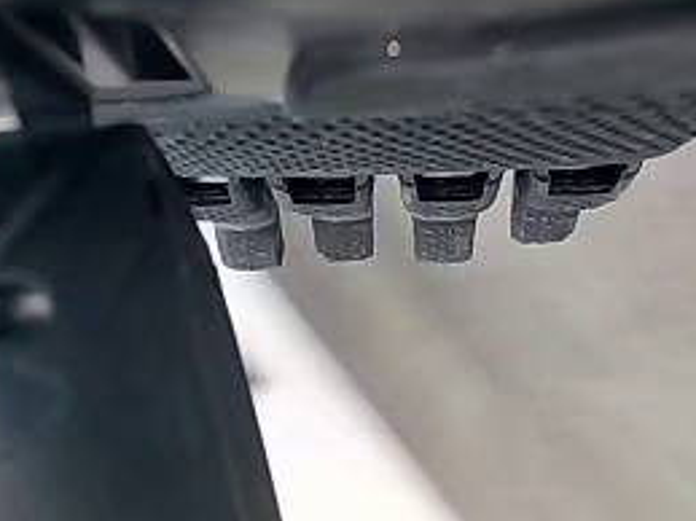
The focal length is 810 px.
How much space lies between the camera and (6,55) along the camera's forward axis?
2.24 inches

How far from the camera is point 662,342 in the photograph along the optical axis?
2.604 feet

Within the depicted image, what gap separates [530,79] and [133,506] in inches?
1.64

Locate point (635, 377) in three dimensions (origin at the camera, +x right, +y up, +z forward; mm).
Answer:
(301, -121, 833)

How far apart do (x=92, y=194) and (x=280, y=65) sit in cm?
1.6

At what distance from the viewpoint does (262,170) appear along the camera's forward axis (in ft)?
0.331

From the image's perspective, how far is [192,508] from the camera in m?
0.060

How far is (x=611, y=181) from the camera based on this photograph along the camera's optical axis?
0.365 ft

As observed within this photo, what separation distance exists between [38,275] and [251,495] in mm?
27

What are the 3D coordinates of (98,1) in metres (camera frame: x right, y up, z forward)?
(-0.016, 0.016, 0.055)

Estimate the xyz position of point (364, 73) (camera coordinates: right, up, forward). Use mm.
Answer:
(1, 13, 61)

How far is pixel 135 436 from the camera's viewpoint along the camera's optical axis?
0.185 feet

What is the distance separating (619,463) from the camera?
0.908 meters

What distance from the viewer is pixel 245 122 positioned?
82 millimetres

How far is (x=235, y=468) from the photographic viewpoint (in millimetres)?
66
